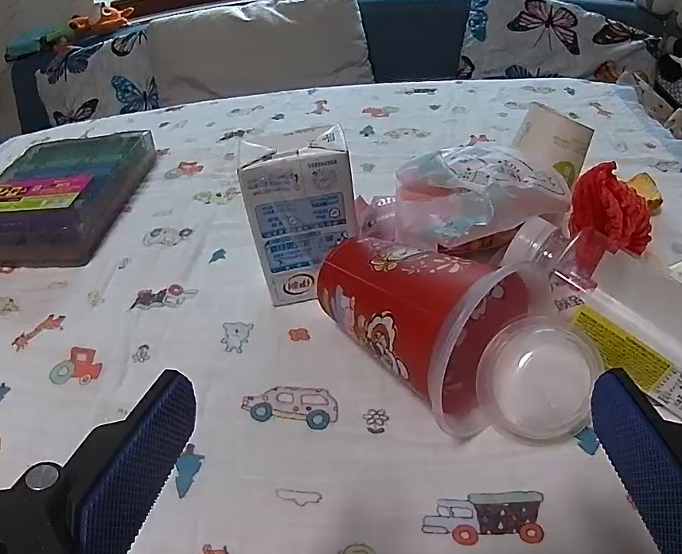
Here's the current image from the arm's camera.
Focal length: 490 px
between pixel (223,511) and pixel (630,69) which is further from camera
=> pixel (630,69)
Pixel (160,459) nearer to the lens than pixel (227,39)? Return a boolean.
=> true
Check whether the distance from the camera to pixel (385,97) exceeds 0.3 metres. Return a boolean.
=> true
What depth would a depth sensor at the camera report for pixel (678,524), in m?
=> 0.063 metres
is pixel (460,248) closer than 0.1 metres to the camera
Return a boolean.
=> false
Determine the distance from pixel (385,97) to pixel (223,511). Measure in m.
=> 0.555 metres
